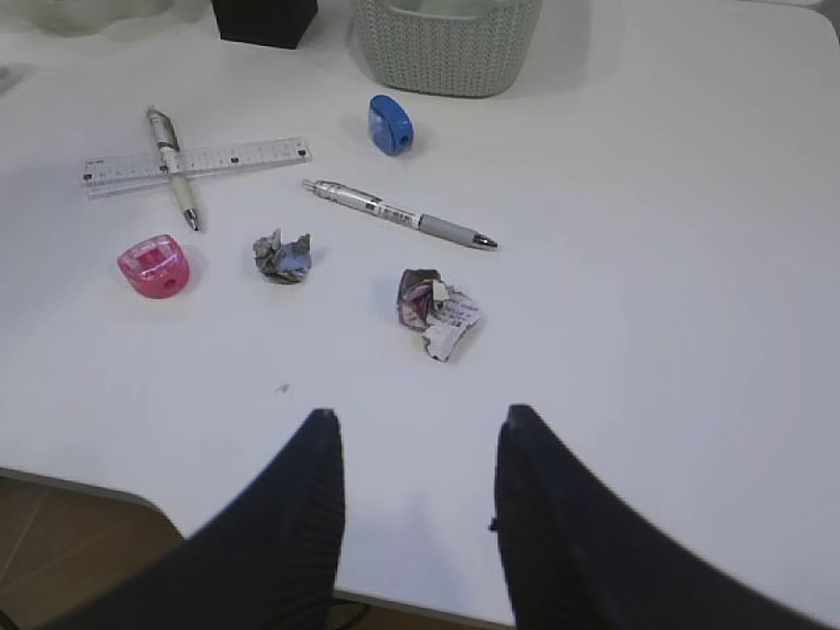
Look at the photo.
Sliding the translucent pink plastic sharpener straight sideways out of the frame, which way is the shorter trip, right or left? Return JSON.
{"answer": "left"}
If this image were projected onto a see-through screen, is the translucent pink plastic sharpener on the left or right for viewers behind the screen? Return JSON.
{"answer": "right"}
